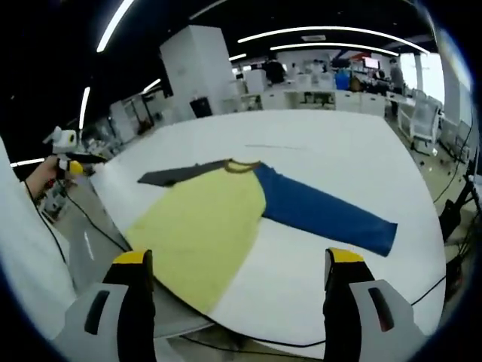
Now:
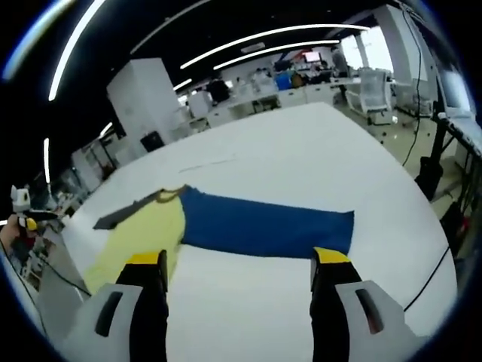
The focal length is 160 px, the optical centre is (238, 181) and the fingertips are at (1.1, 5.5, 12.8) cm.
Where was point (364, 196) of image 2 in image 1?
[404, 215]
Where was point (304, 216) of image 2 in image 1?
[365, 218]
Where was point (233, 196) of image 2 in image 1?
[306, 183]
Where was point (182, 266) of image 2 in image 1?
[261, 239]
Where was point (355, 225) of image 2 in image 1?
[396, 235]
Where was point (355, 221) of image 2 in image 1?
[396, 232]
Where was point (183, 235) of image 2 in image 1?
[264, 209]
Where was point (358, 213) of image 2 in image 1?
[400, 227]
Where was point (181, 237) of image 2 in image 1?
[262, 211]
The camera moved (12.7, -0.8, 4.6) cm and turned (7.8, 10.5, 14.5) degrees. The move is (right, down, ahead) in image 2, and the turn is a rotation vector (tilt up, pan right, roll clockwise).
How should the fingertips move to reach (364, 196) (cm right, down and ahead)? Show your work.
Match in image 1: (404, 215)
Lens distortion: too large to triangulate
Depth by eye ≈ 22.2 cm
Right of the camera ≈ 22.7 cm
Down from the camera ≈ 2.7 cm
From the fingertips = (right, down, depth) − fingertips = (22.7, 2.7, 22.2) − (1.1, 5.5, 12.8) = (21.6, -2.8, 9.4) cm
Between the fingers? no
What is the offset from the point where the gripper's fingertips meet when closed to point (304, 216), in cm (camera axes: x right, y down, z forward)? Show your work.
Match in image 1: (365, 218)
Lens distortion: too large to triangulate
Depth by eye ≈ 24.5 cm
Right of the camera ≈ 11.0 cm
Down from the camera ≈ 5.9 cm
From the fingertips = (right, down, depth) − fingertips = (11.0, 5.9, 24.5) − (1.1, 5.5, 12.8) = (9.9, 0.4, 11.7) cm
Between the fingers? no
